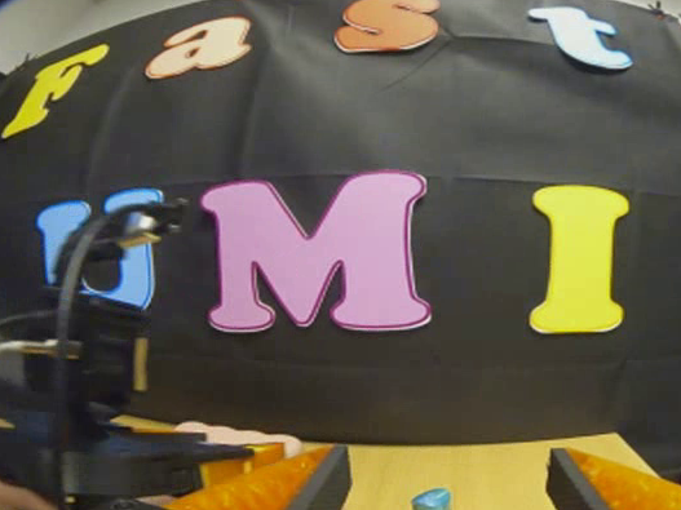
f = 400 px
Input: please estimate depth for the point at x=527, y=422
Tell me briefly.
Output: Somewhere near 56.5 cm.
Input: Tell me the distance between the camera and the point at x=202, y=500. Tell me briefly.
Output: The camera is 8.7 cm from the point at x=202, y=500.
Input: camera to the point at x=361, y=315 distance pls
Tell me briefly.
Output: Its depth is about 59.8 cm.
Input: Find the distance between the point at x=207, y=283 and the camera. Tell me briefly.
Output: The camera is 65.1 cm from the point at x=207, y=283.
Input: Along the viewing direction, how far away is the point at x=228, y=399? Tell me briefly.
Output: Maybe 67.6 cm.
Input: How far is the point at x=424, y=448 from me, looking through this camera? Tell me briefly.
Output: I'd say 59.9 cm.
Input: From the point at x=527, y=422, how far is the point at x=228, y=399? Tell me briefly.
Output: It comes to 56.0 cm.
